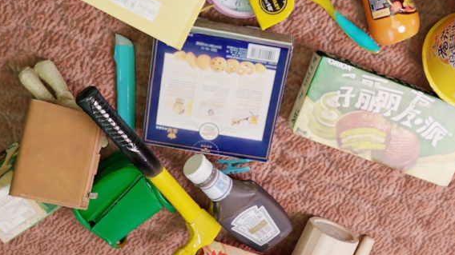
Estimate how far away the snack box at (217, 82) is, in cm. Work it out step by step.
Edges: (149, 77), (282, 99)
Actual span parallel to the image plane: about 18.4 cm
Span in the image = sqrt((282 - 149)^2 + (99 - 77)^2) = 135 px
Focal length: about 740 px
Depth = focal length * actual span / span in the image = 740 * 18.4 / 135 = 100.9 cm
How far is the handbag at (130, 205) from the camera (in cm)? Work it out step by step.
Edges: (114, 152), (174, 213)
Actual span parallel to the image plane: about 12.3 cm
Span in the image = sqrt((174 - 114)^2 + (213 - 152)^2) = 86 px
Depth = focal length * actual span / span in the image = 740 * 12.3 / 86 = 105.8 cm
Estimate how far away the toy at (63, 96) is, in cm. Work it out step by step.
Edges: (40, 60), (101, 148)
Actual span parallel to the image plane: about 14.9 cm
Span in the image = sqrt((101 - 40)^2 + (148 - 60)^2) = 107 px
Depth = focal length * actual span / span in the image = 740 * 14.9 / 107 = 103.0 cm
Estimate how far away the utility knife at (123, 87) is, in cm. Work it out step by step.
Edges: (123, 35), (126, 123)
Actual span parallel to the image plane: about 12.2 cm
Span in the image = sqrt((126 - 123)^2 + (123 - 35)^2) = 88 px
Depth = focal length * actual span / span in the image = 740 * 12.2 / 88 = 102.6 cm
